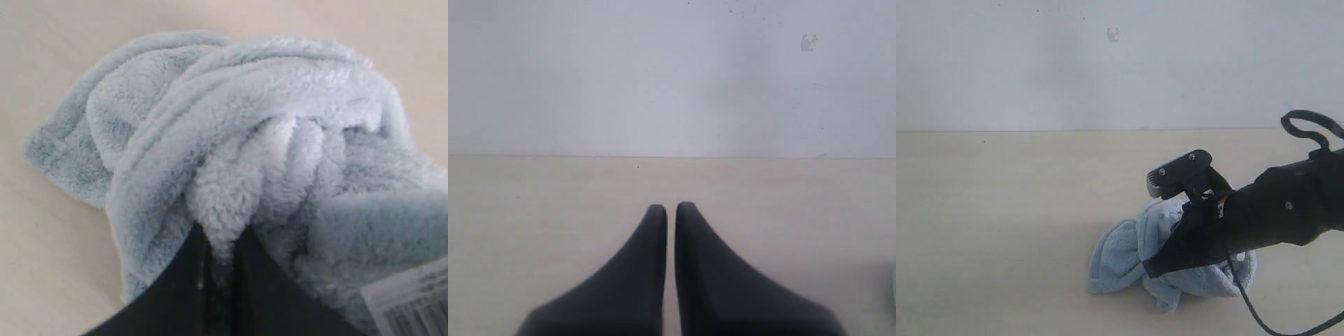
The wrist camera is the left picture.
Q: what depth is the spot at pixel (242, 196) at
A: 10.5 centimetres
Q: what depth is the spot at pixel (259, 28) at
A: 21.5 centimetres
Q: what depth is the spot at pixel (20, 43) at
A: 21.0 centimetres
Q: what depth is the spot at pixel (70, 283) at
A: 18.1 centimetres
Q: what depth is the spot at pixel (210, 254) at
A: 9.6 centimetres
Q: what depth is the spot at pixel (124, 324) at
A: 6.1 centimetres
